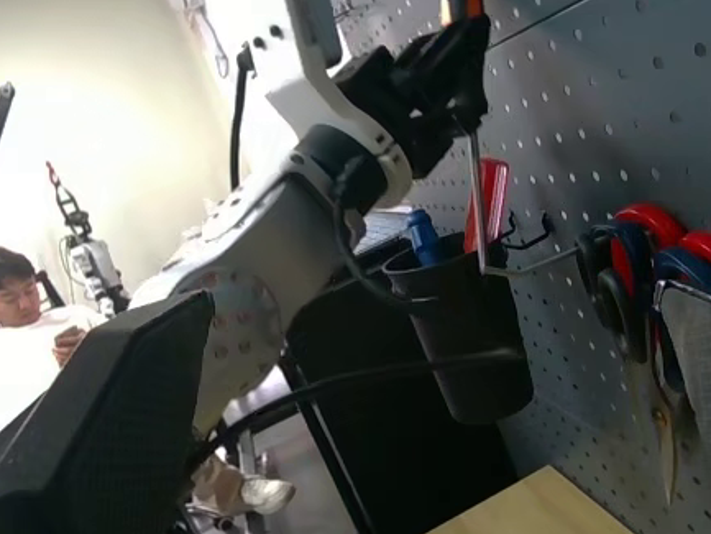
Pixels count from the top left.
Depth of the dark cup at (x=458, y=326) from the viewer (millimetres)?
404
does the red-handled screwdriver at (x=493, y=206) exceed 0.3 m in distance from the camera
yes
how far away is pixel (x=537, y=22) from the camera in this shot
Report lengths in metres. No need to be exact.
0.32
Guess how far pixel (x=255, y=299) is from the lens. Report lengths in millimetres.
268
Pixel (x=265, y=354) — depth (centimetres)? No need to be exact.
27
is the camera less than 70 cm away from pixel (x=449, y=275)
yes
